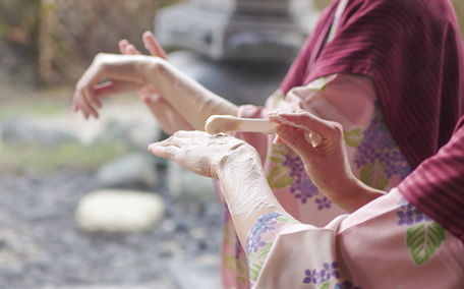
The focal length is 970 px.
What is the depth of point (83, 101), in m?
2.025
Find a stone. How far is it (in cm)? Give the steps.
Location: (119, 211)
Opposite edges: (75, 213), (164, 209)
Size in pixels = sqrt((164 - 75)^2 + (213 - 209)^2) = 89 px
Actual size: about 34.0 cm
Depth = focal length * actual size / size in pixels = 970 * 34.0 / 89 = 370.6 cm
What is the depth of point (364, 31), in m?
1.754
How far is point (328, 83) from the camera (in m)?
1.775
